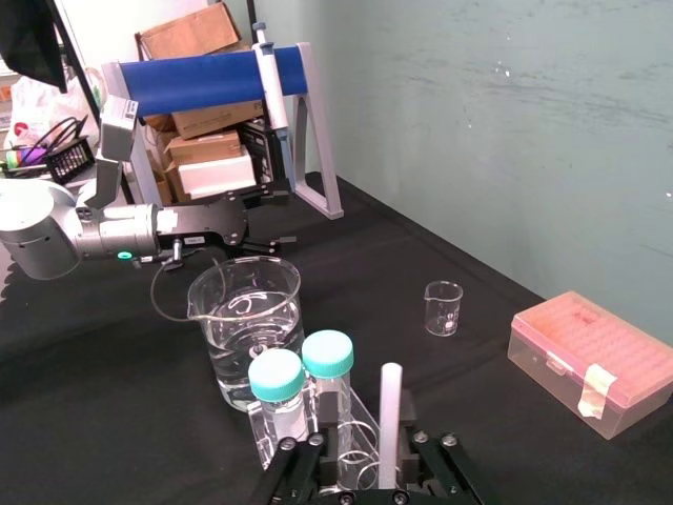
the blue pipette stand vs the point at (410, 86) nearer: the blue pipette stand
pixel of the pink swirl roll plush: no pink swirl roll plush in this image
